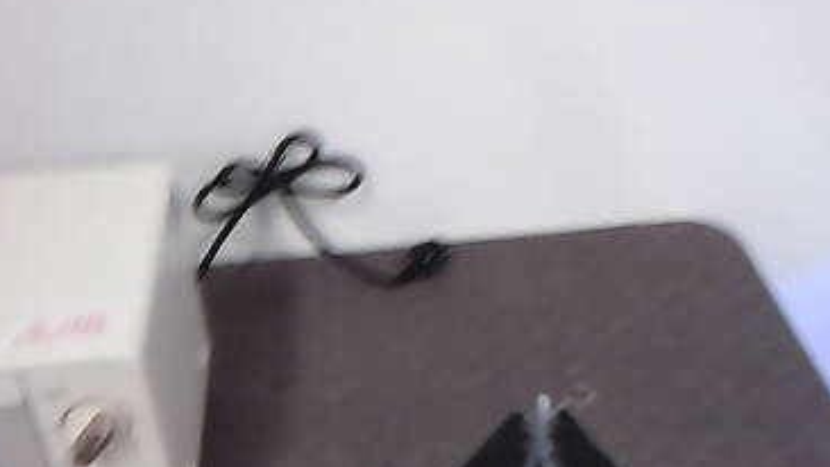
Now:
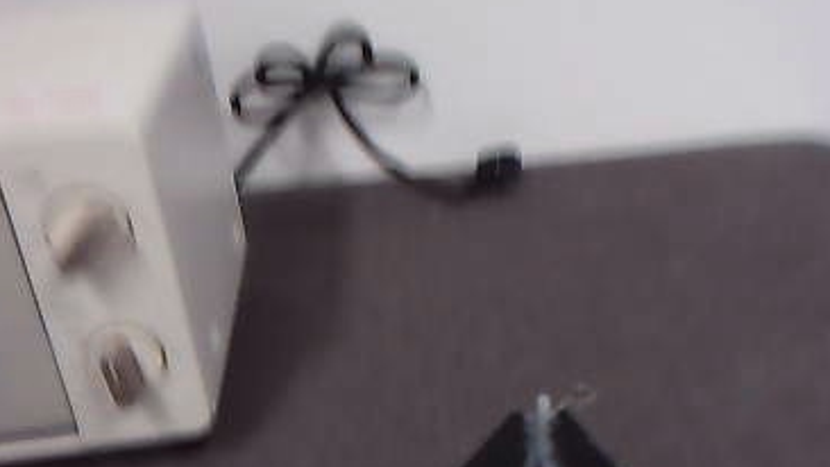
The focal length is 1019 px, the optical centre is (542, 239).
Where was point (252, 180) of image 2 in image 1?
[214, 262]
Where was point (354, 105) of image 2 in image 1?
[303, 199]
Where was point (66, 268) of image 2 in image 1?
[79, 458]
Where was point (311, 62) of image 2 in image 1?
[266, 165]
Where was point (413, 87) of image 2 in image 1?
[356, 185]
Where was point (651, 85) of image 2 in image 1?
[564, 179]
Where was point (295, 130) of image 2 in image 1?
[251, 216]
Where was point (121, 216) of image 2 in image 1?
[123, 421]
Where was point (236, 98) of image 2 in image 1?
[200, 198]
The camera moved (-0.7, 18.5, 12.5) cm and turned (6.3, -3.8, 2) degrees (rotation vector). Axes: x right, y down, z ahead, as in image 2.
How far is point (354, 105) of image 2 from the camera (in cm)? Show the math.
Same point in image 1: (303, 199)
Lens distortion: small
Without the rotation = (303, 199) rotated by (-6.3, 3.8, -2) degrees = (374, 318)
Parallax in y = 318 - 105 = 213 px
Pixels from centre = 318 - 239 = 79 px
Depth = (focal length · move down - pixels from centre · move ahead) / parallax = (1019 · 18.5 - 79 · 12.5) / 213 = (18851.5 - 987.5) / 213 = 17864 / 213 = 83.9 cm
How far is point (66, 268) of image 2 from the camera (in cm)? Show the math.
Same point in image 1: (79, 458)
Lens distortion: small
Without the rotation = (79, 458) rotated by (-6.3, 3.8, -2) degrees = (155, 586)
Parallax in y = 586 - 268 = 318 px
Pixels from centre = 586 - 239 = 347 px
Depth = (focal length · move down - pixels from centre · move ahead) / parallax = (1019 · 18.5 - 347 · 12.5) / 318 = (18851.5 - 4337.5) / 318 = 14514 / 318 = 45.6 cm
